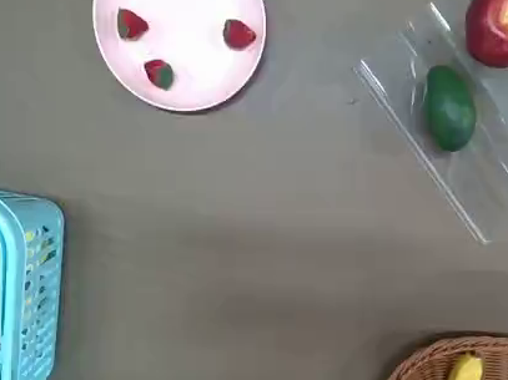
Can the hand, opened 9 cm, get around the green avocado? yes
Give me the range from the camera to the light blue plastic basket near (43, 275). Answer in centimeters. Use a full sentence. Looking through the camera, the light blue plastic basket near (43, 275) is about 57.6 cm away.
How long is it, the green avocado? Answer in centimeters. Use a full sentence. Measured along its longest side, the green avocado is about 9.9 cm.
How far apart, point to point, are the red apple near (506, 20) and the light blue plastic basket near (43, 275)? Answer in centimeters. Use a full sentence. The 3D distance between the red apple and the light blue plastic basket near (43, 275) comes to 57.6 cm.
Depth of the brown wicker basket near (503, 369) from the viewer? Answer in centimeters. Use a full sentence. The distance from the camera to the brown wicker basket near (503, 369) is 69.7 cm.
